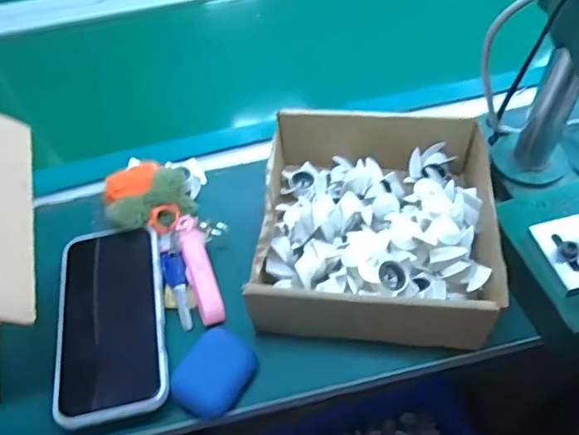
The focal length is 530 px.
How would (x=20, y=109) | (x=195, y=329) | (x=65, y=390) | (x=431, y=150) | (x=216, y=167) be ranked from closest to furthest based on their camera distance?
(x=65, y=390), (x=195, y=329), (x=431, y=150), (x=216, y=167), (x=20, y=109)

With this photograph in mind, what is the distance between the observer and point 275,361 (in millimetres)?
431

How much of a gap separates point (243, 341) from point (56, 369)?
5.59 inches

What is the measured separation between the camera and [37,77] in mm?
1271

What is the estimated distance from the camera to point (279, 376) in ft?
1.401

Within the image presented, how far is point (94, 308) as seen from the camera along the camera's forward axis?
19.00 inches

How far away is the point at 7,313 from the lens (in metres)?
0.348

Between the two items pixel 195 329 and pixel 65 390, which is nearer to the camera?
pixel 65 390

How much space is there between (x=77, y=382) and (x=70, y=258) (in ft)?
0.356

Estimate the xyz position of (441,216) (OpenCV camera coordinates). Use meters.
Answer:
(0.124, -0.001, 0.430)

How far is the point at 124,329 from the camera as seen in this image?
50.3 centimetres

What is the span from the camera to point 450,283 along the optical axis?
41.6cm

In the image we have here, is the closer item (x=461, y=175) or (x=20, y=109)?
(x=461, y=175)

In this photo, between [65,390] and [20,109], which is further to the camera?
[20,109]

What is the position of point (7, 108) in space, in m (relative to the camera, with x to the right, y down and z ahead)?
(-0.669, -0.258, 1.255)

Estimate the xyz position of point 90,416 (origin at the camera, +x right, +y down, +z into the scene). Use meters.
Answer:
(-0.143, 0.143, 0.382)

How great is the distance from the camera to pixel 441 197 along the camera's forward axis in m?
0.458

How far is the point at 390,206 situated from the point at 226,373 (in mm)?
204

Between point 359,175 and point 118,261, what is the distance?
0.246m

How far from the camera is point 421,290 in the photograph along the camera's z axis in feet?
1.325

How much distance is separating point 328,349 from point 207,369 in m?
0.100

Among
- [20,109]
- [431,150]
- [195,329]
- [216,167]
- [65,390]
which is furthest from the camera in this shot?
[20,109]

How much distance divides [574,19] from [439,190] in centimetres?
17.6
